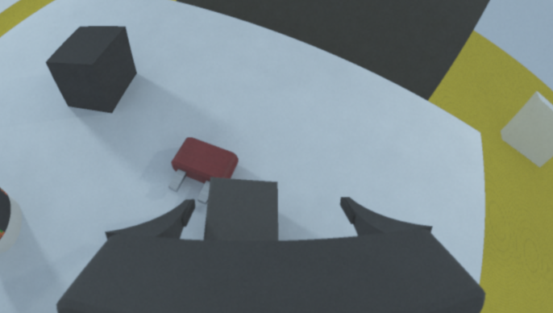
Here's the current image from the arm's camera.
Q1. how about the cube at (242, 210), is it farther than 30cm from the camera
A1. Nope.

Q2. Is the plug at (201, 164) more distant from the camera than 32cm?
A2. Nope.

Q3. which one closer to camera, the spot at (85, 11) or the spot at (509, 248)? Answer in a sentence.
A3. The spot at (85, 11) is closer to the camera.

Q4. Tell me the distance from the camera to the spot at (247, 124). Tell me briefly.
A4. 22.0cm, roughly.

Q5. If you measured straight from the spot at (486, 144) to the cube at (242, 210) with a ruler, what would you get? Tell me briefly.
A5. approx 226.7cm

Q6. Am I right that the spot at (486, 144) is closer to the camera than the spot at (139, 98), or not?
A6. Nope.

